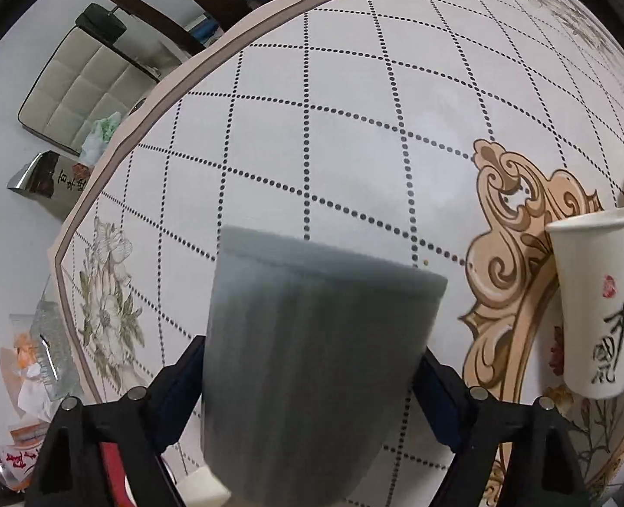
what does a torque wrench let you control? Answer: how tightly a bolt is turned
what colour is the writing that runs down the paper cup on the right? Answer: the big writing on it is black.
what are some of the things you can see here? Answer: two cups, a patterned tablecloth, black gripper fingers, a padded seat
Determine whether the spot at (418, 95) is positioned farther from the camera than the grey cup located at (313, 373). Answer: yep
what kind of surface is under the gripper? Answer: a table covered with a floral, dotted-grid cloth
